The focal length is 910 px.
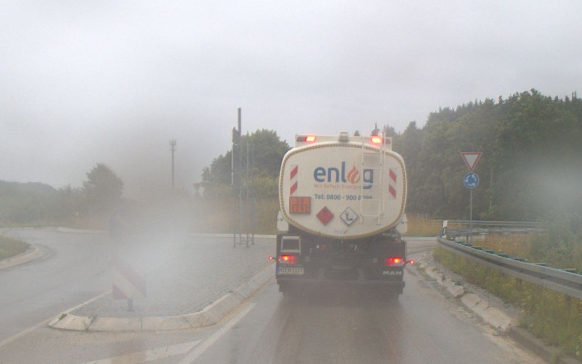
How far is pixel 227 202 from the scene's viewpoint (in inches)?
549

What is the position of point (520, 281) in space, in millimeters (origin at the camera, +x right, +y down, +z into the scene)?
(4433, 1828, 17462)

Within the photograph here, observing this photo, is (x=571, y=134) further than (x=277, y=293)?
Yes

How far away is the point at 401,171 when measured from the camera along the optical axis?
55.7ft

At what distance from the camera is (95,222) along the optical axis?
13.7m

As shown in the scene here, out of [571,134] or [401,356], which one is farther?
[571,134]

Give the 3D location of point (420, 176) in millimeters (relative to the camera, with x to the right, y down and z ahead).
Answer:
(2391, -96, 16762)

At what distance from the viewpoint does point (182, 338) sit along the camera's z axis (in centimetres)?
1373

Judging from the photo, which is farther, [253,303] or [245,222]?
[253,303]

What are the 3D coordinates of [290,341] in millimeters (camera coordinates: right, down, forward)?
(-6, 2757, 16558)

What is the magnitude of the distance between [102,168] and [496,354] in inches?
251

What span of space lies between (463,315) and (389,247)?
1.82m

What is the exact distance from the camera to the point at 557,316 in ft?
42.4

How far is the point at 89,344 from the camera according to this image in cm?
1345

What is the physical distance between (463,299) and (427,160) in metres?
2.51

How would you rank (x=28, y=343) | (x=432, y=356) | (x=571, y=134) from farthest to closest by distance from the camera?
(x=571, y=134)
(x=432, y=356)
(x=28, y=343)

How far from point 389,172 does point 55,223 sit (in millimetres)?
6267

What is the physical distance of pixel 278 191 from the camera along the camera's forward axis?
16903 millimetres

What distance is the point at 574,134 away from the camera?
257 feet

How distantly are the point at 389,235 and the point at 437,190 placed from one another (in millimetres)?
1204

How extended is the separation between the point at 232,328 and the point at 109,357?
1.87m

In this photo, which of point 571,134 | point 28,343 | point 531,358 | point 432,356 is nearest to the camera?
point 531,358

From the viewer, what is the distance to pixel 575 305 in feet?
44.0
